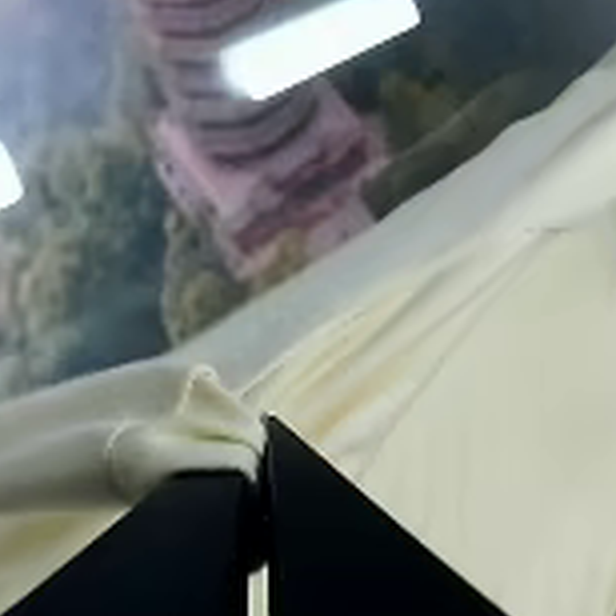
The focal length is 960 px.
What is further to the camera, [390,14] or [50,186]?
[390,14]

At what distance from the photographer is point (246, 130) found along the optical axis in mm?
474

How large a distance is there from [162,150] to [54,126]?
5.4cm

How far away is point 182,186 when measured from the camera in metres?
0.443

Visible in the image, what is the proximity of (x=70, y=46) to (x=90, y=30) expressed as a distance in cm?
1.4

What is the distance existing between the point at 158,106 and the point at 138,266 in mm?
79

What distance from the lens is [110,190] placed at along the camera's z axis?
1.368 feet

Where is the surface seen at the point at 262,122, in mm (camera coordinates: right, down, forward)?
(-23, -93, 481)

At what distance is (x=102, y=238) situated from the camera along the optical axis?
410 millimetres

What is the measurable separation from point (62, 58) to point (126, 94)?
3.3 cm

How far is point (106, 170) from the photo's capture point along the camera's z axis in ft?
1.372

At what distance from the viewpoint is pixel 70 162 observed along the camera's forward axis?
0.407m

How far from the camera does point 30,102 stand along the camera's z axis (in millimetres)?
401

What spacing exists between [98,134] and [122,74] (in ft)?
0.111

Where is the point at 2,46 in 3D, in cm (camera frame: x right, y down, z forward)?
(-12.9, -11.1, 39.8)

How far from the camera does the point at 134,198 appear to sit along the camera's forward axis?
1.392ft

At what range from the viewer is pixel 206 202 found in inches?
17.71

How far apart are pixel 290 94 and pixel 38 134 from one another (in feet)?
0.487

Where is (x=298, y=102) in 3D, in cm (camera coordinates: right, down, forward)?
(-0.5, -10.8, 50.2)
